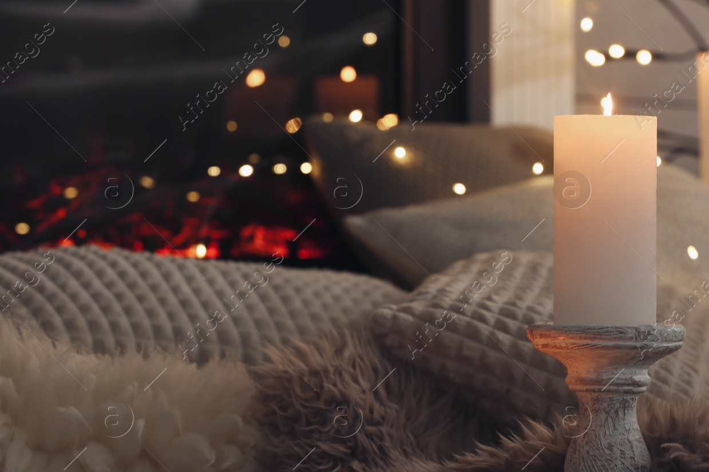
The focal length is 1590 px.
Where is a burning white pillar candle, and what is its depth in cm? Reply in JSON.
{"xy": [604, 219], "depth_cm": 108.5}
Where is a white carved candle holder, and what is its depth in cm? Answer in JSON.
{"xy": [606, 459], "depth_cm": 108.5}
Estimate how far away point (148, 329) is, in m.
1.313
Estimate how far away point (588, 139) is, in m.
1.094
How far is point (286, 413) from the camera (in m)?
1.210
